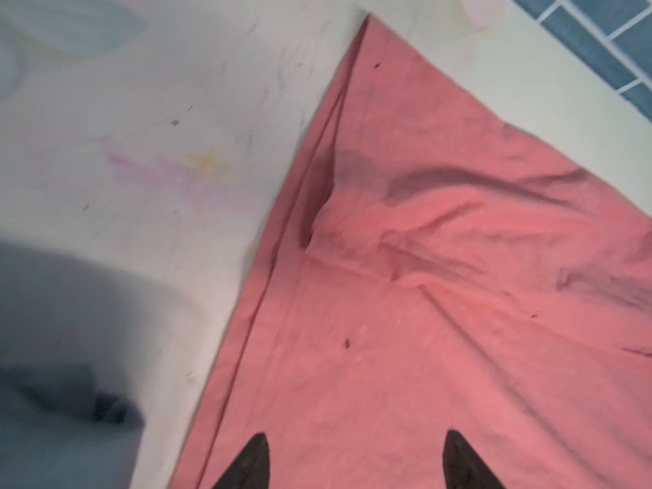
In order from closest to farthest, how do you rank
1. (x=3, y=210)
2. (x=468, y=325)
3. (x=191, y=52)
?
(x=3, y=210), (x=191, y=52), (x=468, y=325)

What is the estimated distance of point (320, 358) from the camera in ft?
0.615

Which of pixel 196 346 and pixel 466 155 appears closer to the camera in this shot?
pixel 196 346

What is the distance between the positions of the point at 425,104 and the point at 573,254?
18.3 cm

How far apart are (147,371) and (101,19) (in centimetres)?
17.9

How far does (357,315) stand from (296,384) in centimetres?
5.4

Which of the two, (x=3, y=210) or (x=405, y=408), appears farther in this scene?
(x=405, y=408)

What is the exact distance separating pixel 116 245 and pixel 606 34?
16.73 inches

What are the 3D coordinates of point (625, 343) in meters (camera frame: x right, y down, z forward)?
(0.282, 0.086, 0.255)

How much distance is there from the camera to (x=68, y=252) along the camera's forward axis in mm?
166

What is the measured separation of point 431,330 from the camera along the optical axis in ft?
0.685

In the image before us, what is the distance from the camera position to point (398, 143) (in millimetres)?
222

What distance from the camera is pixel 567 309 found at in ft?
0.799

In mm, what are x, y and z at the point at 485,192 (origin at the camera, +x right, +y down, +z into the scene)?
(127, -38, 232)

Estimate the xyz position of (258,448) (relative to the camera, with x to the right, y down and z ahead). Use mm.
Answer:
(-18, 53, 84)

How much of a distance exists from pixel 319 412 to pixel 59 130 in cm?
19.9

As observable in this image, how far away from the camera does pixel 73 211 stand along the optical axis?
0.169 metres

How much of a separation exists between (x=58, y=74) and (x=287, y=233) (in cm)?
13.6

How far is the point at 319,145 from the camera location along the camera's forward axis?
206mm

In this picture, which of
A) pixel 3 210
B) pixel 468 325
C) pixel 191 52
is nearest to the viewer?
pixel 3 210

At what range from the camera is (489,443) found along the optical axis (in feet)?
0.689

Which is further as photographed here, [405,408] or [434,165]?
[434,165]

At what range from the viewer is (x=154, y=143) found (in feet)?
0.600
